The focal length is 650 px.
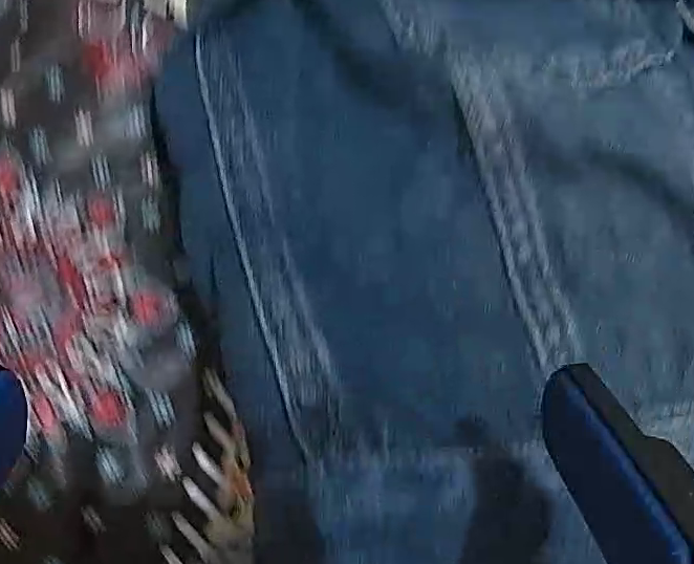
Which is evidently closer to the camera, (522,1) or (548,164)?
(548,164)

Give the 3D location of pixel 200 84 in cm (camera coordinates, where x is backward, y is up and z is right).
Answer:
(-19.6, 6.3, -4.7)

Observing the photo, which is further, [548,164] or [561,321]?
[548,164]

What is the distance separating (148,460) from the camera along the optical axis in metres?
0.182

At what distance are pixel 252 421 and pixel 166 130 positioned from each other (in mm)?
104

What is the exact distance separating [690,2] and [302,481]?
26.1 centimetres

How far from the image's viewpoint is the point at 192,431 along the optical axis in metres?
0.188

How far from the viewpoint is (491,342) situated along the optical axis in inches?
6.07

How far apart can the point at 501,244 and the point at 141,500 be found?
12.5cm

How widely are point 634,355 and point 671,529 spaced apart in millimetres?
87

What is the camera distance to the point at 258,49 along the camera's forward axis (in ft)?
0.642

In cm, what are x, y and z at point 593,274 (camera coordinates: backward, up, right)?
(-16.1, 0.1, 6.5)

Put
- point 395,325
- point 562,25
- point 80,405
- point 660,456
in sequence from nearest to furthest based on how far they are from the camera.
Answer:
point 660,456 < point 395,325 < point 80,405 < point 562,25

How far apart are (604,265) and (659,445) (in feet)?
0.269

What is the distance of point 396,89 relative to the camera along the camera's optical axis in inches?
7.47

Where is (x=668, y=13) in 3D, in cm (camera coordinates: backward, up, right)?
(-23.6, 11.0, 14.2)

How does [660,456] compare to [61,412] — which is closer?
[660,456]

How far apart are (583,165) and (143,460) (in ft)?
0.519

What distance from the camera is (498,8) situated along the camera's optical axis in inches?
8.53

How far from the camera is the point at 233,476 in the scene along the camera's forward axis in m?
0.188

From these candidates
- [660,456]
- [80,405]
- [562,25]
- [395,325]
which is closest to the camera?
[660,456]

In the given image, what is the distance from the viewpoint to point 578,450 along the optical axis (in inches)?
4.02

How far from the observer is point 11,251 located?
18.4 cm
